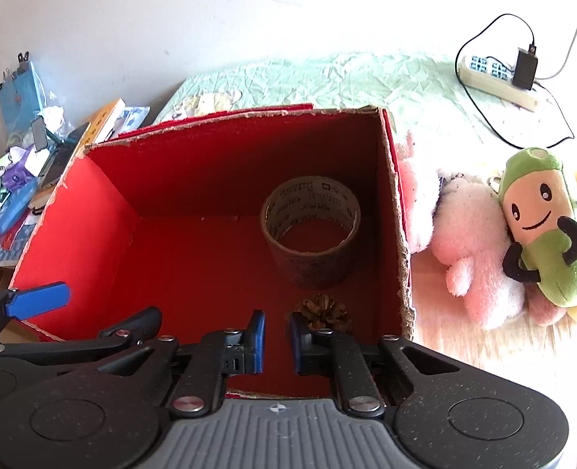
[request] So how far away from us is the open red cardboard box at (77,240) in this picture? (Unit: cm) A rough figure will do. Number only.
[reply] 25
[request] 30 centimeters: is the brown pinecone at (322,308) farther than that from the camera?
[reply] no
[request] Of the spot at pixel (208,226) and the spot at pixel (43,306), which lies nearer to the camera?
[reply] spot at pixel (43,306)
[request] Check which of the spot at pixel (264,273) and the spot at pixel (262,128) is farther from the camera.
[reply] spot at pixel (264,273)
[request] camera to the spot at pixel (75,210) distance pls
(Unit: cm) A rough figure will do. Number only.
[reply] 24
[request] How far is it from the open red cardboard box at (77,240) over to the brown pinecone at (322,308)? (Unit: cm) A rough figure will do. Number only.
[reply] 24
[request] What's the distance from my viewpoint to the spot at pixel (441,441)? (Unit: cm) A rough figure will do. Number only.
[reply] 4
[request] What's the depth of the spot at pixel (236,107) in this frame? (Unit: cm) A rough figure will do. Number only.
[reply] 46
